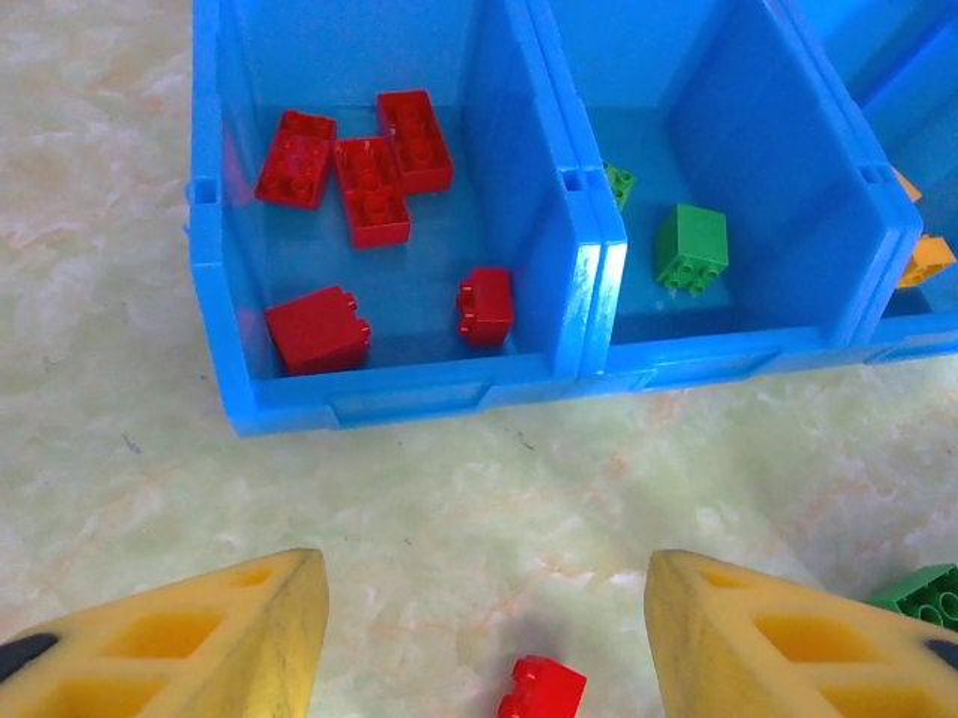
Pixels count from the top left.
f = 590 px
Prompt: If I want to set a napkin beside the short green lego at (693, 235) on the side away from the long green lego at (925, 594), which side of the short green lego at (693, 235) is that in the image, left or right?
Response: left

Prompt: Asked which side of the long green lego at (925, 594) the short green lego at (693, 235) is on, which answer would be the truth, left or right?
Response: left

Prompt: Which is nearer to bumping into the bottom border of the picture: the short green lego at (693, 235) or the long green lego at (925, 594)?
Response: the long green lego

